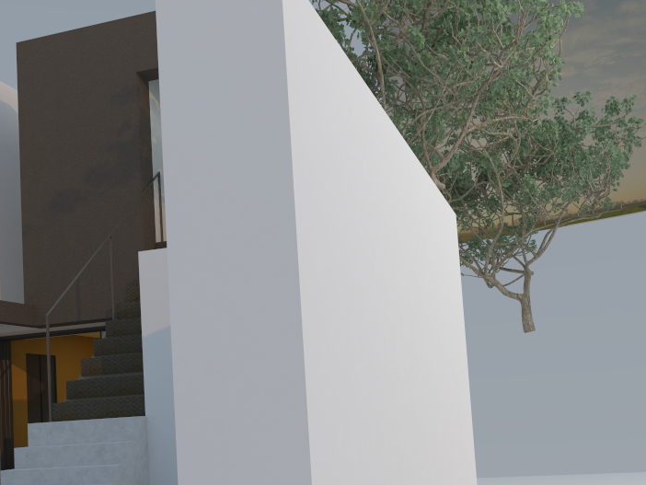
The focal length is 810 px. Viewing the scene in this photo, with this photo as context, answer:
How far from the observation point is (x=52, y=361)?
12.4 metres

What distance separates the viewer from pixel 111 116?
411 inches

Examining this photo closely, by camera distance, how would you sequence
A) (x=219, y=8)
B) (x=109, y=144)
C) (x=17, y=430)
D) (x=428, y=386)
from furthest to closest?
(x=17, y=430) → (x=109, y=144) → (x=428, y=386) → (x=219, y=8)

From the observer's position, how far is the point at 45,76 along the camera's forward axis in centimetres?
1084

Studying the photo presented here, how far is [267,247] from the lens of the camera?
2.77 m

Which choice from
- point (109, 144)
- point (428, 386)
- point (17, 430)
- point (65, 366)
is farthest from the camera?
point (65, 366)

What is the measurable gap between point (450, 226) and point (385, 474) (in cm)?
325

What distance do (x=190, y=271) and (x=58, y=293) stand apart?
795 cm

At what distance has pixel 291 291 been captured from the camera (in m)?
2.72

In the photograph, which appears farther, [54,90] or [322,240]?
[54,90]

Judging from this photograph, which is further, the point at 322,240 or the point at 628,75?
the point at 628,75

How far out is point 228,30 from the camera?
296 centimetres

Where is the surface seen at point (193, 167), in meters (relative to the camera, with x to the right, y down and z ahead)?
(-0.45, -0.26, 2.91)

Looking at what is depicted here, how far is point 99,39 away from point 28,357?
4639mm

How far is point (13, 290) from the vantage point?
11716mm

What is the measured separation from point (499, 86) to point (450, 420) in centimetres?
528

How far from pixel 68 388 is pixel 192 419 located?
572 centimetres

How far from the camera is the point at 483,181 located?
1466 centimetres

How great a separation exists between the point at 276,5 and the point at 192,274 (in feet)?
3.18

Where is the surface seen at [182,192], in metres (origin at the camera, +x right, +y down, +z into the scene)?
(-0.49, -0.17, 2.91)

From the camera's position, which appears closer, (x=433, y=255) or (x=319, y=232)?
(x=319, y=232)

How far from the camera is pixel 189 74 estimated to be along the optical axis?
298 cm

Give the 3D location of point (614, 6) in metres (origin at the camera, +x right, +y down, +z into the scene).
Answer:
(6.85, -5.49, 19.88)
